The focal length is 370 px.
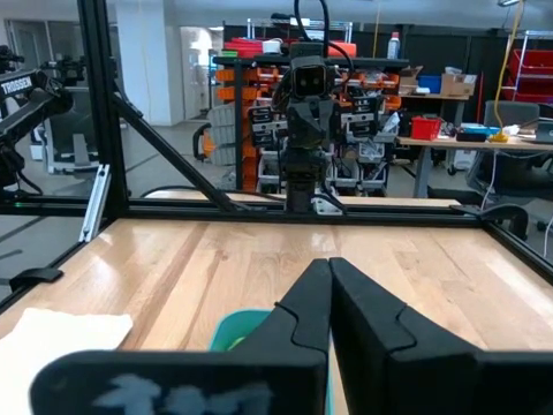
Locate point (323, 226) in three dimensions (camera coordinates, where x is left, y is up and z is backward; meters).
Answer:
(-0.089, -0.036, -0.703)

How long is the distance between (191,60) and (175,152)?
181.25 inches

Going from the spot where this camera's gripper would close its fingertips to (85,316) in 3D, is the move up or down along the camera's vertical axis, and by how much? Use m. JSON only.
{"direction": "down", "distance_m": 0.103}

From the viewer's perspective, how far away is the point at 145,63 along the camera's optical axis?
4627mm

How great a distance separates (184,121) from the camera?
4940 mm

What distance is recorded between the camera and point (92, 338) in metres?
0.389

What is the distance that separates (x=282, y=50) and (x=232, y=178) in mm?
955

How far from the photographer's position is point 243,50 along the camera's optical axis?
2.351 meters

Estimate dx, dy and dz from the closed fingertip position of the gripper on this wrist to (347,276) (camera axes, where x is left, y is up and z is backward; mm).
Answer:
(-2, 3, 20)

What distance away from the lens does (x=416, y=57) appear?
3.495 meters

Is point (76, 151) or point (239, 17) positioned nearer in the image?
point (76, 151)

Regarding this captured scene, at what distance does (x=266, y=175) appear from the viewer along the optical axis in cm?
230.8

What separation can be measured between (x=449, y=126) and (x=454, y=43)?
1.644 m

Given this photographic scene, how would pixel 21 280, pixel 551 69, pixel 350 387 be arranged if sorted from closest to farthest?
pixel 350 387
pixel 21 280
pixel 551 69

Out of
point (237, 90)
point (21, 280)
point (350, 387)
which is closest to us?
point (350, 387)

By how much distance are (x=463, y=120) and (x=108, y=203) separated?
3584 mm

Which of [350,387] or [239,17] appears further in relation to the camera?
[239,17]

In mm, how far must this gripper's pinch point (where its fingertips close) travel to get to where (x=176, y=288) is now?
420

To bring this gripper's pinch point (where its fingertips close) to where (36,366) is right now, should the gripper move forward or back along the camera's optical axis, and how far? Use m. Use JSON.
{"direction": "forward", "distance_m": 0.243}

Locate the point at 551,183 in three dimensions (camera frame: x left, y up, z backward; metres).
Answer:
(-1.948, 0.168, -2.548)

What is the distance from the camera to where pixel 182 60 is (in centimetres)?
476.5

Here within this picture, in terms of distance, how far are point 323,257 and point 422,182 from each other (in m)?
2.228

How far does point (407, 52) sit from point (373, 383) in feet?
12.941

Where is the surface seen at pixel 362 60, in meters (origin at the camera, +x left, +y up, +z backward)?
(-0.469, 0.800, -2.013)

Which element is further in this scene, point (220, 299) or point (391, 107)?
point (391, 107)

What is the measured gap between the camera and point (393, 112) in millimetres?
2083

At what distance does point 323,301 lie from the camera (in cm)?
7.5
